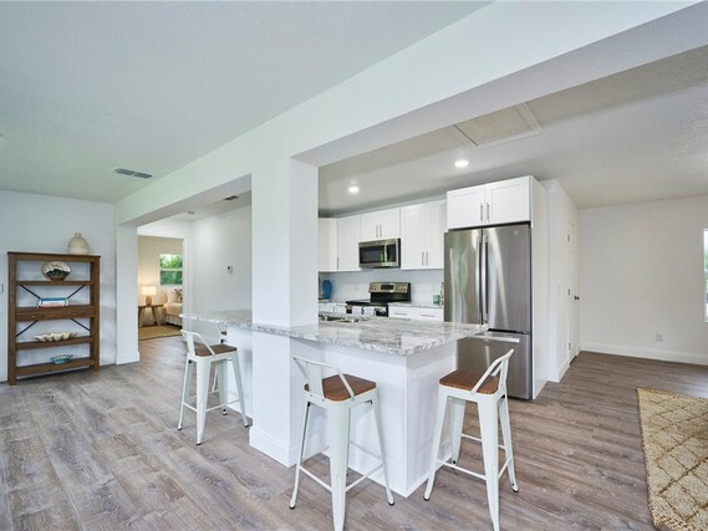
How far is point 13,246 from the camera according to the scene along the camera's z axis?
4622 mm

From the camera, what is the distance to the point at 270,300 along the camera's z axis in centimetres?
252

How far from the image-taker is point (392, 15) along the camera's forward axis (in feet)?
4.85

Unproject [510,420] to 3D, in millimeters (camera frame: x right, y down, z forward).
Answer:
(1379, 1362, 2957)

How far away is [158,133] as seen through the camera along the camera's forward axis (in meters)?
2.76

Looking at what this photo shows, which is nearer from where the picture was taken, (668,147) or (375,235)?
(668,147)

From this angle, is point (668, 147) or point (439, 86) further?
point (668, 147)

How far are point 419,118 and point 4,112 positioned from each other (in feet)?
9.18

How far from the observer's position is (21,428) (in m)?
3.06

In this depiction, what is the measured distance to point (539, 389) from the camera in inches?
143

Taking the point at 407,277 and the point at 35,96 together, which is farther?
the point at 407,277

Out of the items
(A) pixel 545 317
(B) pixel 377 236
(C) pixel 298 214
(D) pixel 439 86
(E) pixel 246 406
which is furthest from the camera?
(B) pixel 377 236

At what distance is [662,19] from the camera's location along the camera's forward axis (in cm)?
104

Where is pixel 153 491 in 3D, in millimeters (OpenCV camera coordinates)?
(-1179, 1340, 2106)

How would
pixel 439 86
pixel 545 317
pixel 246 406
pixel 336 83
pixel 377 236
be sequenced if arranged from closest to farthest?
pixel 439 86 < pixel 336 83 < pixel 246 406 < pixel 545 317 < pixel 377 236

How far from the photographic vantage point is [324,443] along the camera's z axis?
2.52 metres

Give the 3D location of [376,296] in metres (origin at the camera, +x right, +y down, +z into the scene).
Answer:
(0.37, 0.49, 5.41)

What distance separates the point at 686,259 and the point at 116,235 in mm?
8188

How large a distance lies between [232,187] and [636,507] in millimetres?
3543

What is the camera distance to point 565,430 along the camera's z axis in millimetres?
2724

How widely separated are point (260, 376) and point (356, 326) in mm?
810

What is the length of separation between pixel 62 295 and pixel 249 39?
505 centimetres

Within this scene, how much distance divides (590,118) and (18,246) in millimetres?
6442
